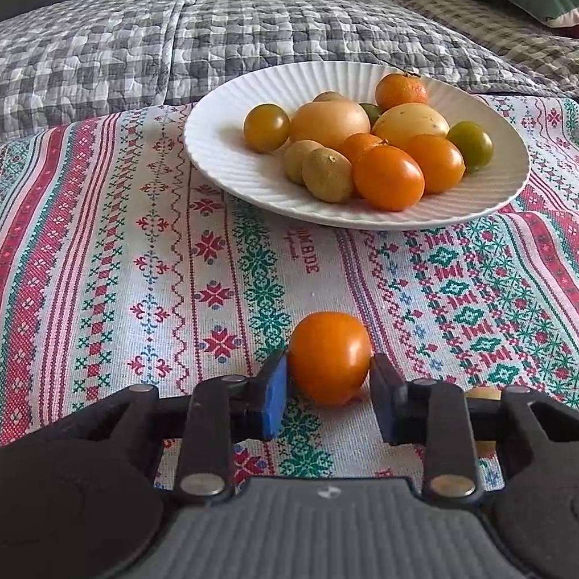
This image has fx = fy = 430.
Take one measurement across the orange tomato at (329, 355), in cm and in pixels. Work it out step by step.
Real size ≈ 3.6 cm
Edges: (319, 407), (338, 311)
Size in pixels = √((338 - 319)² + (407 - 311)²) = 98 px
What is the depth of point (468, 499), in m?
0.06
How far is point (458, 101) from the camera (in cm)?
29.5
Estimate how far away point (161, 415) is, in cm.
9.0
